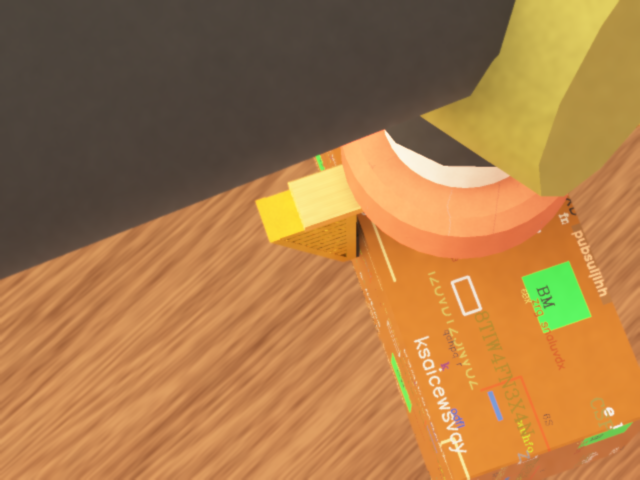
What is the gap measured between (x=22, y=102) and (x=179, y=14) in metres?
0.04

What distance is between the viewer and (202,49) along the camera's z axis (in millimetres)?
282

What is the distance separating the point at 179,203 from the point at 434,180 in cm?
20.7

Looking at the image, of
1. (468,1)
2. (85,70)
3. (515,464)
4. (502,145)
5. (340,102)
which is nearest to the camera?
(85,70)

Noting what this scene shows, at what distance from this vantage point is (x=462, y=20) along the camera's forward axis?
1.117 feet

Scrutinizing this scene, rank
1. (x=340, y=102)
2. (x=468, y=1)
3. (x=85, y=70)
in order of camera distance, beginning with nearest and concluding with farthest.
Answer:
(x=85, y=70) → (x=340, y=102) → (x=468, y=1)

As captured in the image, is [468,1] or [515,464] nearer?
[468,1]

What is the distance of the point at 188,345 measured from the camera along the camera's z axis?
1794 millimetres

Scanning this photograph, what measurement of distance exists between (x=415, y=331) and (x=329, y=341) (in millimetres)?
1234

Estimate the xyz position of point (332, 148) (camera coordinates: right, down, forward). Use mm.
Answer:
(2, -18, 334)

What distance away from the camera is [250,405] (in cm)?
175.9

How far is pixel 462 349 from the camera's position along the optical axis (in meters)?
0.56

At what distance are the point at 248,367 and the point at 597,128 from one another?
1.41 meters

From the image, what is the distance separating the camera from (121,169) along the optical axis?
0.27 meters

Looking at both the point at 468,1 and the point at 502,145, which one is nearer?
the point at 468,1

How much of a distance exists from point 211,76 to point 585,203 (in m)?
1.63

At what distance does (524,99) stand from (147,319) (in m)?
1.47

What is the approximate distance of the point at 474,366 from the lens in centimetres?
56.1

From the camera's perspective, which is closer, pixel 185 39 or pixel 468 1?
pixel 185 39

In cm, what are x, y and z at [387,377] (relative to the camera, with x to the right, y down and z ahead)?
(7.0, 14.3, 177.5)

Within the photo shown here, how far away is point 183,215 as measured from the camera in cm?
187.6

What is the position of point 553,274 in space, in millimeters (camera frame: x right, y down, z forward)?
(78, 12, 570)

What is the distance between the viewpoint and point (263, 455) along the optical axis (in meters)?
1.73
